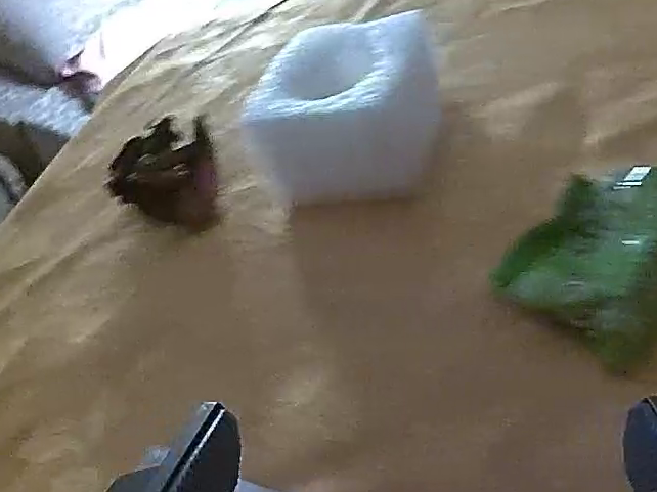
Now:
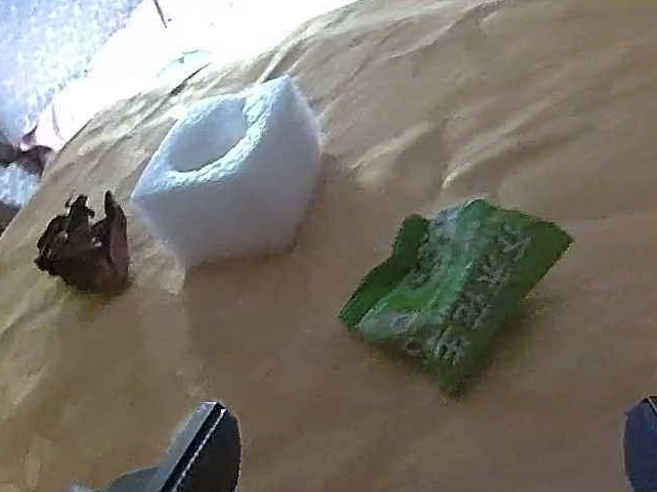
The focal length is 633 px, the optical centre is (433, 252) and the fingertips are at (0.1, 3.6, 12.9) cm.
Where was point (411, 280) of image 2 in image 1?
[573, 245]
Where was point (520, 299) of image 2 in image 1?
out of view
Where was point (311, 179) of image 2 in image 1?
[434, 125]
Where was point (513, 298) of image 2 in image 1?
out of view
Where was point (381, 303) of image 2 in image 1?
[537, 266]
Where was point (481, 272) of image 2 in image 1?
out of view
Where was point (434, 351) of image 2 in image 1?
[609, 324]
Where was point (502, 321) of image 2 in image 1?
out of view
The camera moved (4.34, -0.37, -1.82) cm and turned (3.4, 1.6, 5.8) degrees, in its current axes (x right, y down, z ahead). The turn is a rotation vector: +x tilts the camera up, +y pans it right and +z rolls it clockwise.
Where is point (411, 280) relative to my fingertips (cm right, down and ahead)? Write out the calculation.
Same point in image 1: (573, 245)
Lens distortion: small
With the camera's turn undone = (573, 245) rotated by (-3.4, -1.6, -5.8) degrees = (555, 269)
Disparity in x = 555 - 411 = 144 px
Pixels from centre = 555 - 433 = 122 px
Depth = (focal length · move right - pixels from centre · move ahead) / disparity = (633 · 4.34 - 122 · (-1.82)) / 144 = (2747.22 - (-222.04)) / 144 = 2969.26 / 144 = 20.6 cm
Right of the camera = (x - centre x) · depth / focal length = (411 - 433) · 20.6 / 633 = -0.7 cm
Down from the camera = (y - centre y) · depth / focal length = (280 - 252) · 20.6 / 633 = 0.9 cm
Offset = (right, down, depth) - fingertips = (-0.7, 0.9, 20.6) - (0.1, 3.6, 12.9) = (-0.8, -2.7, 7.7) cm
Between the fingers? no
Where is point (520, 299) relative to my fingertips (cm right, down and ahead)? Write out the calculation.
Same point in image 1: out of view, so can't triangulate
Estimated depth ≈ 18.8 cm
Right of the camera = (x - centre x) · depth / focal length = (520 - 433) · 18.8 / 633 = 2.6 cm
Down from the camera = (y - centre y) · depth / focal length = (299 - 252) · 18.8 / 633 = 1.4 cm
Offset = (right, down, depth) - fingertips = (2.6, 1.4, 18.8) - (0.1, 3.6, 12.9) = (2.5, -2.2, 5.9) cm
Between the fingers? no
